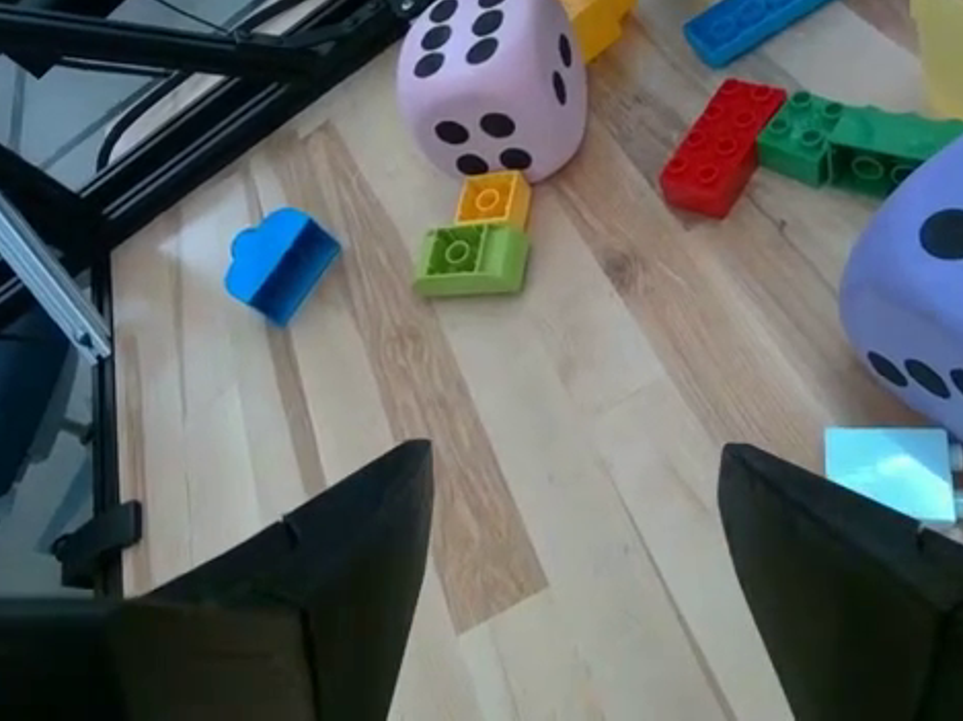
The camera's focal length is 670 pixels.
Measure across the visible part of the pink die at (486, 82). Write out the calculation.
True size ≈ 9.9 cm
Edge pixels: (397, 82), (586, 82)
Size in pixels = 586 − 397 = 189 px
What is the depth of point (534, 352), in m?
0.327
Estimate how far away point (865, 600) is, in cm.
6.9
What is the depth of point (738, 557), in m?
0.099
